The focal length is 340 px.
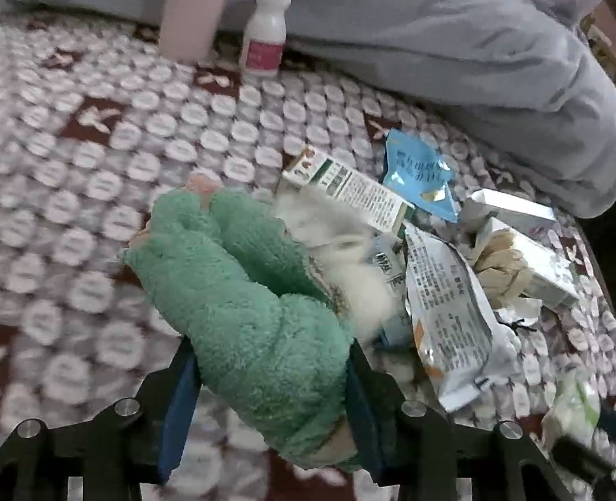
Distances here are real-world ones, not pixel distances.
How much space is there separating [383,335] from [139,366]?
0.479ft

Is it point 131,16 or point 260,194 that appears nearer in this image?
point 260,194

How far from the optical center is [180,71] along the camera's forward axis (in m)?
0.317

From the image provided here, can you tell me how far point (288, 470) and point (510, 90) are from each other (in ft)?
1.430

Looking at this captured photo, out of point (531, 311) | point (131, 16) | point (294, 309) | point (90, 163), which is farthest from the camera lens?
point (131, 16)

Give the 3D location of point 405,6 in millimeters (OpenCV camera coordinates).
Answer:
(124, -286, 318)

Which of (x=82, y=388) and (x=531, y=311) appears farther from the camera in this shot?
(x=531, y=311)

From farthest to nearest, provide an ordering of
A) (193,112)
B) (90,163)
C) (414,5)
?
(414,5) > (193,112) > (90,163)

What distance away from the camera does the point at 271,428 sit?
3.83 inches

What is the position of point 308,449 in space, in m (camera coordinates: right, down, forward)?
(0.002, 0.064, 0.097)

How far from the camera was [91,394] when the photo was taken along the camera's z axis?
0.135 metres

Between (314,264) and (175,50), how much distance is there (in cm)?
34.7

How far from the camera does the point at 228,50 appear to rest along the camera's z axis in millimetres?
375

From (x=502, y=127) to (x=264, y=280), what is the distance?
0.407 metres

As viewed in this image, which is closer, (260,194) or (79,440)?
(79,440)

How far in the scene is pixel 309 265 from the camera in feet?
0.415

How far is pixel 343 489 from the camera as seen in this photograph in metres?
0.153

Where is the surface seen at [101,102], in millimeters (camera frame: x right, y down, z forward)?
(-188, -142, 257)

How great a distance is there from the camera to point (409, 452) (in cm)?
6.6

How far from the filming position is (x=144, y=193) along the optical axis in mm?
223

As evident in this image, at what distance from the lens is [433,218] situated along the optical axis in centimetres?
32.3

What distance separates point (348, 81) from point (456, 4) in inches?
7.19
